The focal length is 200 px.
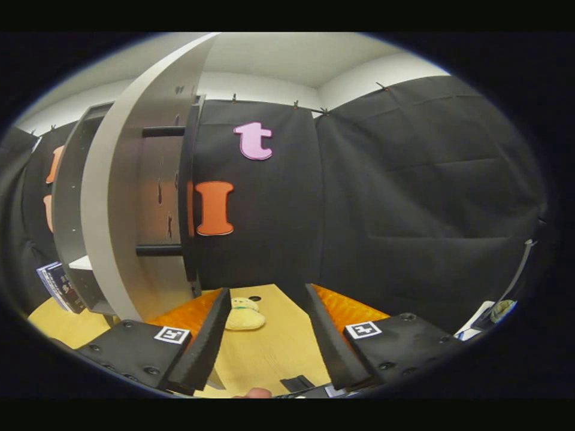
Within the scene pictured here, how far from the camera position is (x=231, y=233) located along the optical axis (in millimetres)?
931

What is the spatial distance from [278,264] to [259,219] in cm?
29.9

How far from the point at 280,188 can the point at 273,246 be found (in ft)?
1.167

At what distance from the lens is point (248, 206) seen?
0.964 metres

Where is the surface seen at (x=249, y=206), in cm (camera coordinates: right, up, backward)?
(-18.9, 5.1, -96.6)

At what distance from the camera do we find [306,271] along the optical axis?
1083 millimetres

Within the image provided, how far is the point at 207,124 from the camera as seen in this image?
0.870 meters

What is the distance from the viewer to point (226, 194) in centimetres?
92.0

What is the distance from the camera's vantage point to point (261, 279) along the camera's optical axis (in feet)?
3.236

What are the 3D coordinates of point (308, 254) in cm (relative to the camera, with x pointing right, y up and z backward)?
(12.0, -24.8, -108.3)

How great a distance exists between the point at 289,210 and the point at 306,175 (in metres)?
0.245

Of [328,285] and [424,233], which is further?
[328,285]

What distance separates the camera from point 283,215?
103.0 cm

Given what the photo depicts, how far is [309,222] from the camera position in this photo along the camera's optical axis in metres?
1.080

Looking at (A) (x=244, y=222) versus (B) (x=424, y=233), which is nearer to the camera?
(B) (x=424, y=233)

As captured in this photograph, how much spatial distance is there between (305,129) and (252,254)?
869mm

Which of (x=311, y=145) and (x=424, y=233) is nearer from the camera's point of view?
(x=424, y=233)

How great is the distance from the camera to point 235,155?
3.065 ft

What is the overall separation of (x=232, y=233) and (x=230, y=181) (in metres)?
0.297

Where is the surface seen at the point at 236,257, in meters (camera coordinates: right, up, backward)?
(-0.254, -0.244, -0.940)

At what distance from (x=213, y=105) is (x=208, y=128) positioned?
18.5 cm
